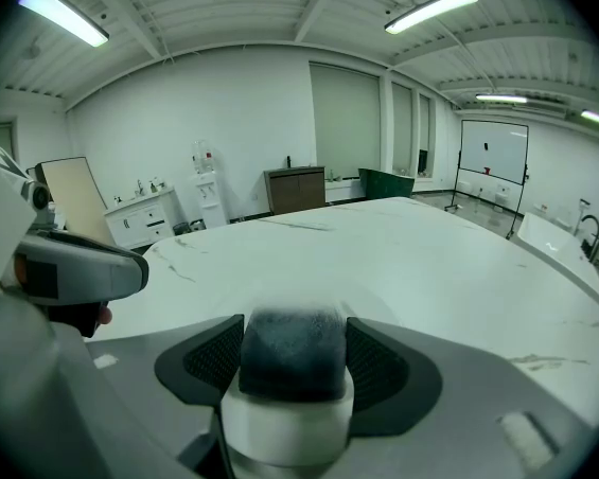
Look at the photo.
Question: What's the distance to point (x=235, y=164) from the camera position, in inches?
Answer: 83.2in

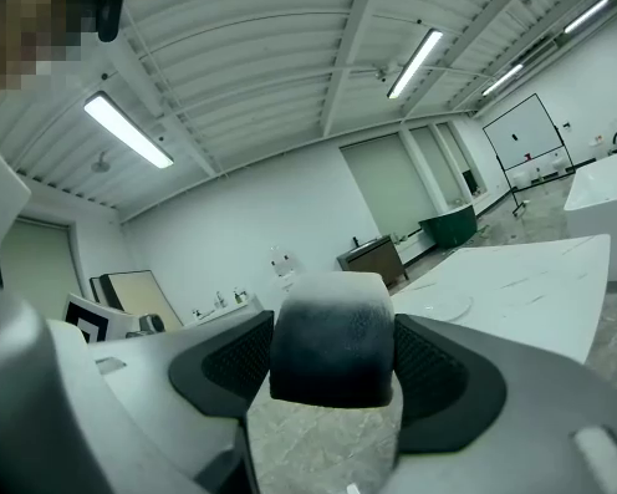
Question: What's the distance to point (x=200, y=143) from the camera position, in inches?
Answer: 84.3in

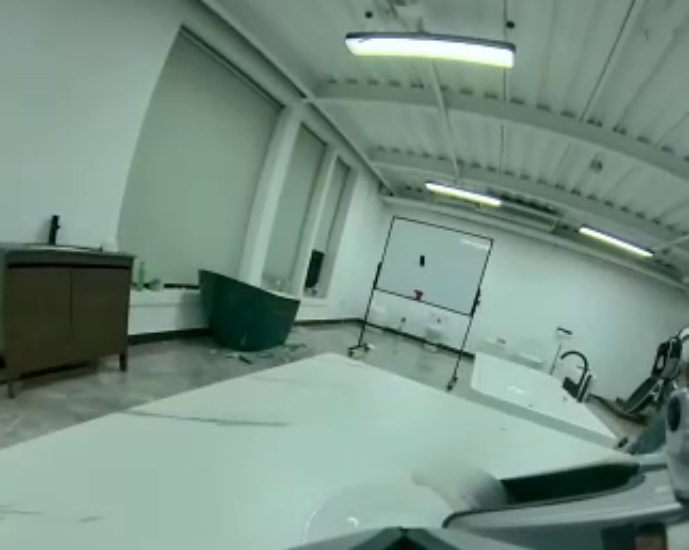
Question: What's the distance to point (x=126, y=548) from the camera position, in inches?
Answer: 5.4in

